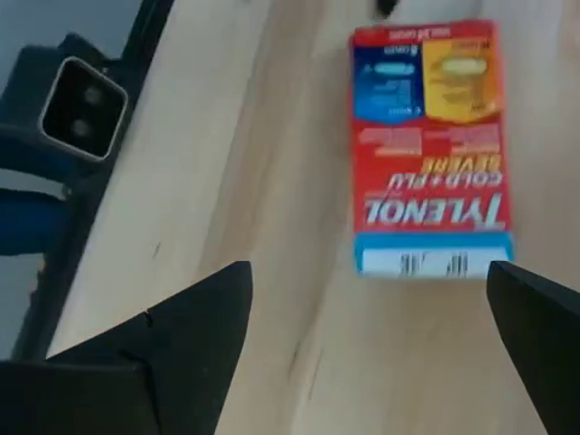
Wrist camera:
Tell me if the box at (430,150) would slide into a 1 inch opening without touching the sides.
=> nope
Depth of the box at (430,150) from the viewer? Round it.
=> 0.18 meters
